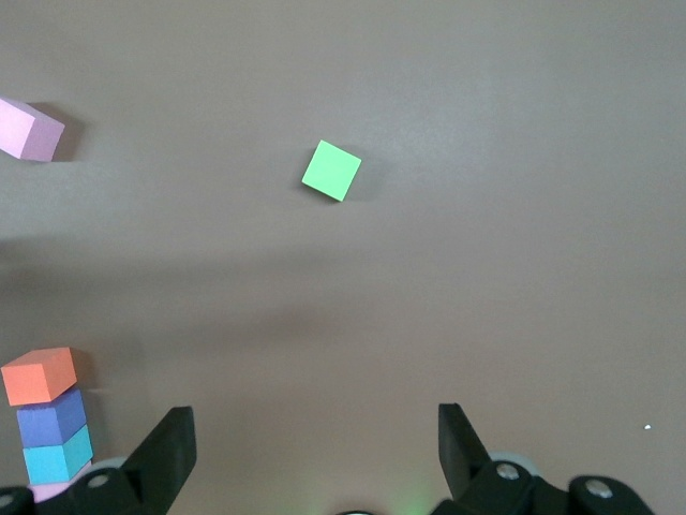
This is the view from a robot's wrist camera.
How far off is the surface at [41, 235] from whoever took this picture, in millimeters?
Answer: 621 millimeters.
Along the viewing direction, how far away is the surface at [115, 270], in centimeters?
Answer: 63.0 centimeters.
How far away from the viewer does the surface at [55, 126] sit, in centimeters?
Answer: 57.8 centimeters.
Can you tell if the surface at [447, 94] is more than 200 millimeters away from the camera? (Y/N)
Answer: Y.
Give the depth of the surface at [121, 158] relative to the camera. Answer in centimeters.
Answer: 60.4 centimeters.
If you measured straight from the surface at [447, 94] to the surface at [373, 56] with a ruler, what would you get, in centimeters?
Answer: 11.8 centimeters.
